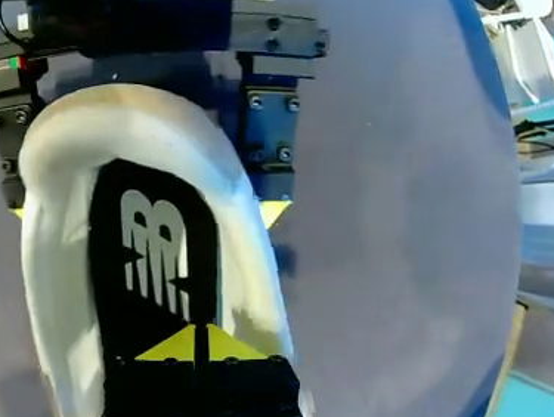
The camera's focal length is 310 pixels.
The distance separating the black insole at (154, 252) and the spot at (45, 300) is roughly 6 cm.
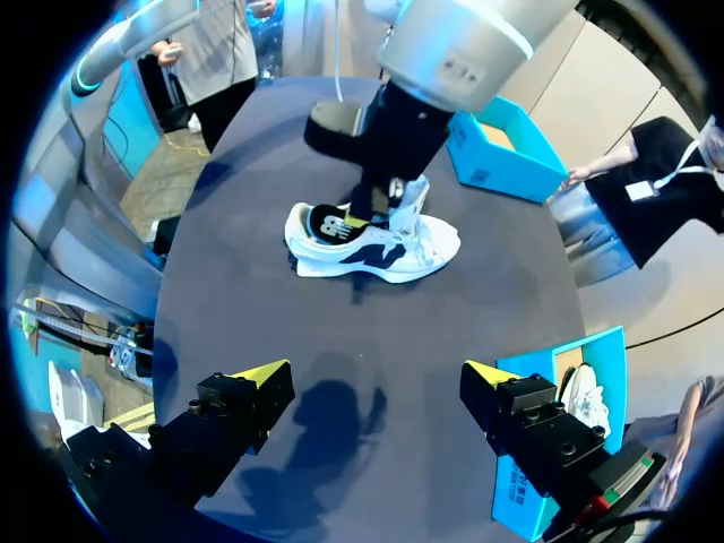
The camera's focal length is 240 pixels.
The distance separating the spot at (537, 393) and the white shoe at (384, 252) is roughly 30 cm.
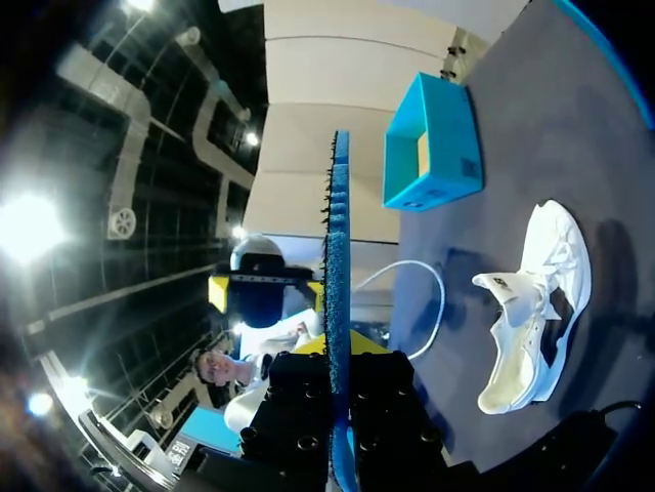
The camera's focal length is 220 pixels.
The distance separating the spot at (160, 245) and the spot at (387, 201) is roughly 426 cm.
